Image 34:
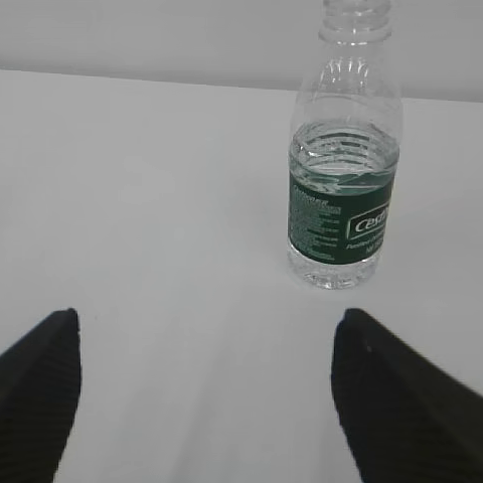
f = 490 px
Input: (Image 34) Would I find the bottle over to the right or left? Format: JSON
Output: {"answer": "right"}
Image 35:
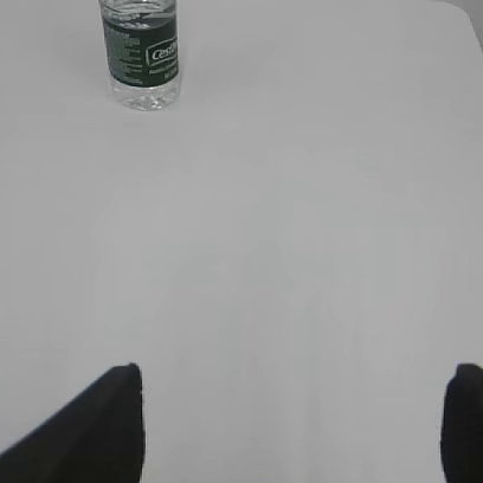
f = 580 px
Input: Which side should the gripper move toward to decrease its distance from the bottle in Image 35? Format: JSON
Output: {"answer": "left"}
